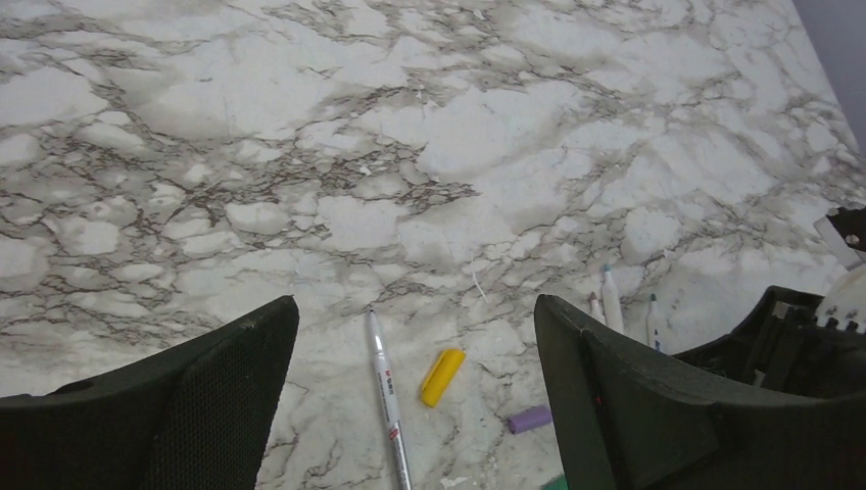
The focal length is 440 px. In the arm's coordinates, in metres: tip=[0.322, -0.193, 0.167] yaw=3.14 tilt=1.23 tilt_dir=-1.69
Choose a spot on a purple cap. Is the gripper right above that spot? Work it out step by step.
Purple cap: pixel (533, 418)
Going straight down, the gripper lands at: (347, 353)
Offset right in the image ≈ 0.129 m
Offset up in the image ≈ -0.042 m
Image right, in the arm's axes = (cos(yaw), sin(yaw)) = (cos(3.14), sin(3.14)) = (-1.000, 0.002)
Image up, in the arm's axes = (-sin(yaw), cos(yaw)) = (-0.002, -1.000)
Move = offset right × image right + offset up × image up = 0.129 × (-1.000, 0.002) + (-0.042) × (-0.002, -1.000) = (-0.129, 0.042) m
New position = tip + move = (0.322, -0.193) + (-0.129, 0.042) = (0.193, -0.151) m
Distance to move = √((-0.129)² + 0.042²) = 0.136 m
Lined up (within 0.02 m)? 0.136 ≥ 0.02, so no
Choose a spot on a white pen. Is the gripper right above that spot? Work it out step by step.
White pen: pixel (380, 357)
Going straight down, the gripper lands at: (347, 353)
Offset right in the image ≈ 0.020 m
Offset up in the image ≈ -0.003 m
Image right, in the arm's axes = (cos(yaw), sin(yaw)) = (cos(3.14), sin(3.14)) = (-1.000, 0.002)
Image up, in the arm's axes = (-sin(yaw), cos(yaw)) = (-0.002, -1.000)
Move = offset right × image right + offset up × image up = 0.020 × (-1.000, 0.002) + (-0.003) × (-0.002, -1.000) = (-0.020, 0.003) m
New position = tip + move = (0.322, -0.193) + (-0.020, 0.003) = (0.302, -0.190) m
Distance to move = √((-0.020)² + 0.003²) = 0.02022 m
Lined up (within 0.02 m)? 0.02022 ≥ 0.02, so no
